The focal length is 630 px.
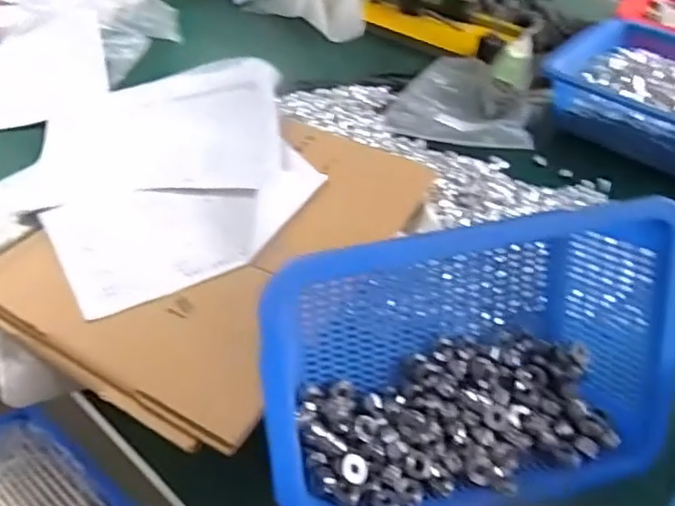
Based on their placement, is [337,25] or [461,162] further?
[337,25]

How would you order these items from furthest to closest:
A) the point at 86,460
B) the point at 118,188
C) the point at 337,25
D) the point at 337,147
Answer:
1. the point at 337,25
2. the point at 86,460
3. the point at 337,147
4. the point at 118,188

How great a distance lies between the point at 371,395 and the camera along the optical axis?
523 millimetres

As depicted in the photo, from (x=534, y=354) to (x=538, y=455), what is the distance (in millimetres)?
84

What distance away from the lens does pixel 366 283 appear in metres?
0.50

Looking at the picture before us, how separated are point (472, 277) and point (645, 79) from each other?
0.53 m

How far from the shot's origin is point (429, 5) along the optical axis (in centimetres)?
111.6

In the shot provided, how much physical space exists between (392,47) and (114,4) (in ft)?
1.52

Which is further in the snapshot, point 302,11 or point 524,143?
point 302,11

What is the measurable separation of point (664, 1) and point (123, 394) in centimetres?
108.1

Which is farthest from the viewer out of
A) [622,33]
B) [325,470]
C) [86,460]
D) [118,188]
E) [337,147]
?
[622,33]

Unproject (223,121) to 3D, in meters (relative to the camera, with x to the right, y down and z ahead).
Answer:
(-0.135, -0.155, 0.723)

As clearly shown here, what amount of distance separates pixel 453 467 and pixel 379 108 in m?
0.53

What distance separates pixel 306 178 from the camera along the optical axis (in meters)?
0.69

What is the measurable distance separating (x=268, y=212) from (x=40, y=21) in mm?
655

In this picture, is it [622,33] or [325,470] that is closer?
[325,470]

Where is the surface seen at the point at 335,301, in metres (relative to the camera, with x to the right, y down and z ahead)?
(-0.002, 0.038, 0.500)

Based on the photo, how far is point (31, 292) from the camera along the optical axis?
528mm

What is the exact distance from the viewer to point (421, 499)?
486mm

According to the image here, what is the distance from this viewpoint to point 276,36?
107.4 centimetres

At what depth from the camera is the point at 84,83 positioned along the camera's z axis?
2.850ft

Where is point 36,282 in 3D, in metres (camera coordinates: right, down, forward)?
(-0.265, 0.026, 0.536)

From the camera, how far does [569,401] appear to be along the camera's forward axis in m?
0.53
